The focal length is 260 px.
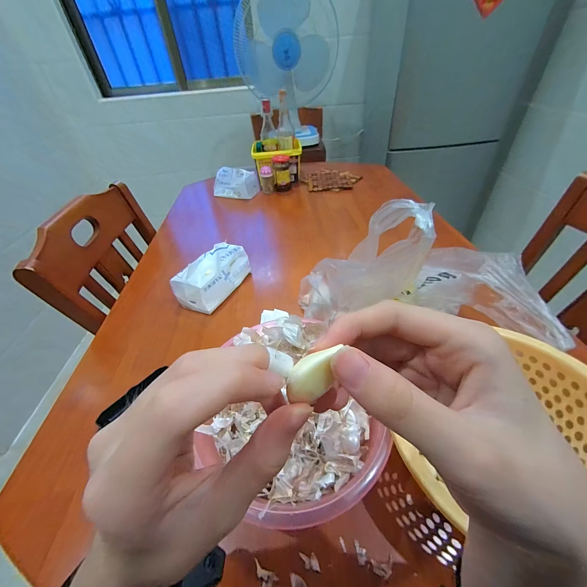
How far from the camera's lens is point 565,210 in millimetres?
628

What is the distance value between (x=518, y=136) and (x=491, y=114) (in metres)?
0.179

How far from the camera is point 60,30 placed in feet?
4.620

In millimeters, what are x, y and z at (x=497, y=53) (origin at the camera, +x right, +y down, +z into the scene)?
(965, -1135, 1246)

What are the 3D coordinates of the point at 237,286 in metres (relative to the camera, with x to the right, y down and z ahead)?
(-0.127, -0.015, 0.596)

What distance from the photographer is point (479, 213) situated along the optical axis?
63.90 inches

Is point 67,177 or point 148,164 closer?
point 67,177

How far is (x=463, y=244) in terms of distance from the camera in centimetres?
70.9

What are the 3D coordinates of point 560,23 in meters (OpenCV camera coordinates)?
(1.107, -1.121, 1.092)

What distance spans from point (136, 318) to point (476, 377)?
1.947ft

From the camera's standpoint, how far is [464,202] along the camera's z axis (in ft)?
5.453

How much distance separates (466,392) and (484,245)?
6.293 ft

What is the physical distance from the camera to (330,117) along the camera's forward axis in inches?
65.95

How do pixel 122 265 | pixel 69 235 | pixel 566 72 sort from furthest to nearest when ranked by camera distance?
pixel 566 72, pixel 122 265, pixel 69 235

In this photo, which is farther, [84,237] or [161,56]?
[161,56]

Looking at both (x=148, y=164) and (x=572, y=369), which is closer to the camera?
(x=572, y=369)

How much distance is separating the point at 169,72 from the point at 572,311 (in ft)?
7.430

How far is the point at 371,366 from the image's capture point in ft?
0.317

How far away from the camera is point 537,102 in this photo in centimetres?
122.7

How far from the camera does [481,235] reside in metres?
1.634

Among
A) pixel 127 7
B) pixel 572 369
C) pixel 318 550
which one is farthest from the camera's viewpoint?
pixel 127 7

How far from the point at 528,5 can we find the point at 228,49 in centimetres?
148.2

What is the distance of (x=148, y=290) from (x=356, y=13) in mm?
1691
